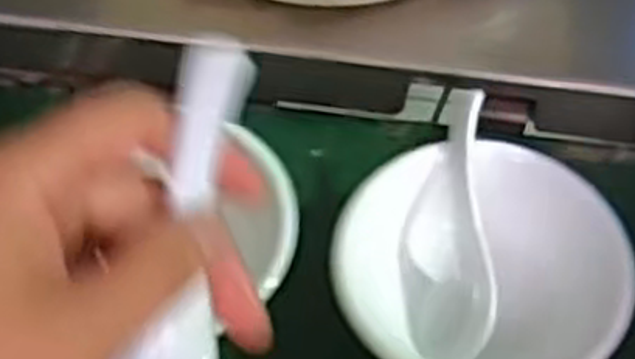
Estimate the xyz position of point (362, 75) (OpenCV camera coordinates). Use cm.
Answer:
(2.1, -4.9, 54.5)

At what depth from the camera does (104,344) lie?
10.60 inches

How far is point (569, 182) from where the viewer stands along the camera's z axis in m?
0.473

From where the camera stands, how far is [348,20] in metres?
0.545

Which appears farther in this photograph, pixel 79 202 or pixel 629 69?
pixel 629 69

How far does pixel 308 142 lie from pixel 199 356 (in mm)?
237

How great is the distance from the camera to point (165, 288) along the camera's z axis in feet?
0.921

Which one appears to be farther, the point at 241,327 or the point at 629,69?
the point at 629,69

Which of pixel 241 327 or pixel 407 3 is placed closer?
pixel 241 327

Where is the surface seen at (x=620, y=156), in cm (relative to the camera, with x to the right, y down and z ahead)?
(13.9, -1.1, 53.8)

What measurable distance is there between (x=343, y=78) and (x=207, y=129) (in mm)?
258

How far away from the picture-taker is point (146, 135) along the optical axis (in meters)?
0.292

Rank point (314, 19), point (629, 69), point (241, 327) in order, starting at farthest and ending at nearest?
point (629, 69), point (314, 19), point (241, 327)

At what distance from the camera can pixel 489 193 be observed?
47.8 centimetres

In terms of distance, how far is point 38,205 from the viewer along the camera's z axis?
0.875 ft

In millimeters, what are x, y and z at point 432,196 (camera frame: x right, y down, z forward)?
(48, 7, 494)

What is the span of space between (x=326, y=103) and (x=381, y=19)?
0.155 ft

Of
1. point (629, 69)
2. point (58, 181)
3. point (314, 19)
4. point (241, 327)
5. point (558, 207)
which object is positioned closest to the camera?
point (58, 181)

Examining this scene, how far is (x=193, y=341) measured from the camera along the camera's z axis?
0.309 m

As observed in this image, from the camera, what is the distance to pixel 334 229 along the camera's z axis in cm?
46.9

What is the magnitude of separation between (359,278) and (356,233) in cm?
1.8

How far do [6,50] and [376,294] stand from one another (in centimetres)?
20.5

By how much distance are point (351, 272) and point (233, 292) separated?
16.1cm
